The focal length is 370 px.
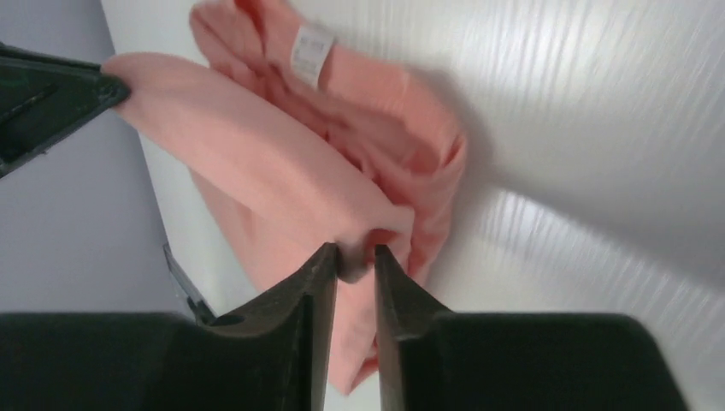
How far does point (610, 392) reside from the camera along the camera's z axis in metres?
0.03

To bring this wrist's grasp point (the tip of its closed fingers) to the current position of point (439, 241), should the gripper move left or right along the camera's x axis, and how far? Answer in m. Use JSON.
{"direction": "right", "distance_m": 0.040}

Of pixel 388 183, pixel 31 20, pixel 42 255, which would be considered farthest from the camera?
pixel 42 255

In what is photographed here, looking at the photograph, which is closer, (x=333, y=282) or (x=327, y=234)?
(x=333, y=282)

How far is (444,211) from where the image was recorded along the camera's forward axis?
171mm

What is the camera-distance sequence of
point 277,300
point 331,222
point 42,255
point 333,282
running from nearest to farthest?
point 277,300 → point 333,282 → point 331,222 → point 42,255

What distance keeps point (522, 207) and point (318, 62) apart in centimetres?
12.8

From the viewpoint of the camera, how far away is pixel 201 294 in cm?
72.1

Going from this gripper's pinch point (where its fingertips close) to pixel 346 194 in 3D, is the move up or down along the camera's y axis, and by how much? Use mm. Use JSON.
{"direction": "up", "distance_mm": 22}

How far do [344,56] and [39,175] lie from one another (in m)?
0.69

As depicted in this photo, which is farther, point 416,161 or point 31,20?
point 31,20

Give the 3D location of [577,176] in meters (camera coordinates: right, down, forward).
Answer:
(0.076, -0.010, 0.135)

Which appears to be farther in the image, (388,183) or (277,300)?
(388,183)

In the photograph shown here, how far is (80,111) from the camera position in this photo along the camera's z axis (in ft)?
0.75

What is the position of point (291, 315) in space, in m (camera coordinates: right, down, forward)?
(-0.016, 0.023, 0.077)

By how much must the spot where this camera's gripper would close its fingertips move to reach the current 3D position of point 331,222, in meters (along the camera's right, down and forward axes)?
(-0.010, -0.011, 0.002)

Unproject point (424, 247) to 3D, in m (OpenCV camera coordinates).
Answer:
(0.027, 0.022, 0.182)

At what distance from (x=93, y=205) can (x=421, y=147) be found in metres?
0.76

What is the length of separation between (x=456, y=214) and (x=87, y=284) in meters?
0.84

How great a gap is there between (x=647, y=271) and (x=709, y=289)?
1.6cm

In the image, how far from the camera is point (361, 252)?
0.14 metres

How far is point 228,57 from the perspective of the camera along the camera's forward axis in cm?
25.3

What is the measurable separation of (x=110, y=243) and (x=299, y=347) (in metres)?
0.85

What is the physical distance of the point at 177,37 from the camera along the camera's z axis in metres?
0.38

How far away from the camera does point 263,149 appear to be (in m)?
0.17

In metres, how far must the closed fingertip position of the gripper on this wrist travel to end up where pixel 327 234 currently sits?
0.01

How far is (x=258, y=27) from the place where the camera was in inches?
9.23
